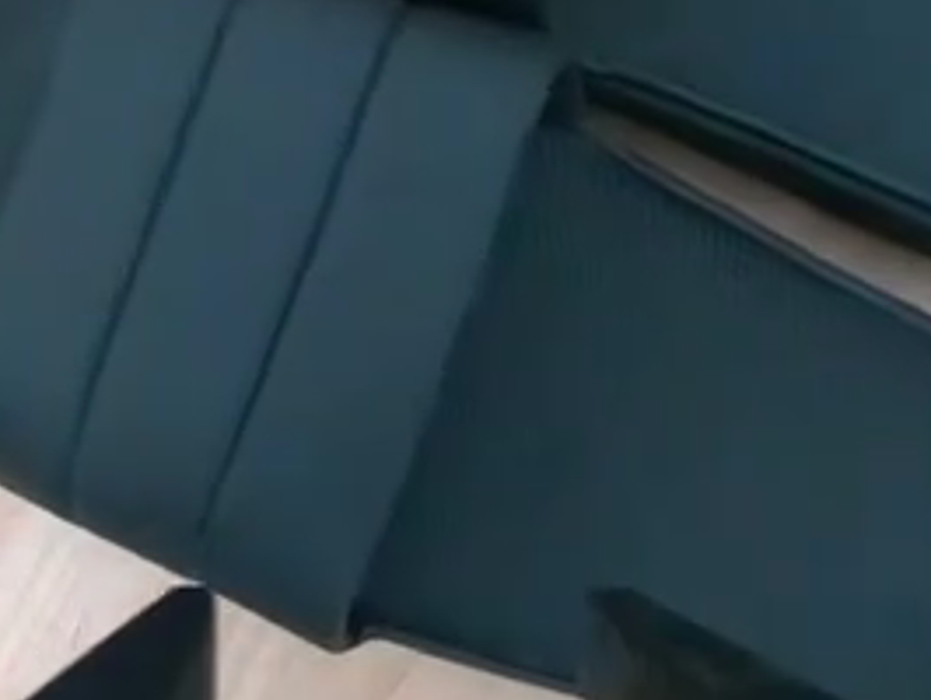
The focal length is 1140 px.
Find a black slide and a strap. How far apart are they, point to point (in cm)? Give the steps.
Black slide: pixel (222, 246), depth ≈ 15.4 cm
Strap: pixel (285, 127), depth ≈ 15.3 cm
Difference across the image ≈ 1.8 cm
Depth difference = 15.4 - 15.3 = 0.1 cm
Total distance = √(difference across the image² + depth difference²) = √(1.8² + 0.1²) = 1.8 cm
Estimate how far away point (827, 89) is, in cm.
18.3
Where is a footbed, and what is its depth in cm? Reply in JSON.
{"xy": [729, 439], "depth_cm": 18.6}
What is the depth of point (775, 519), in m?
0.187
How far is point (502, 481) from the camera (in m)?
0.185
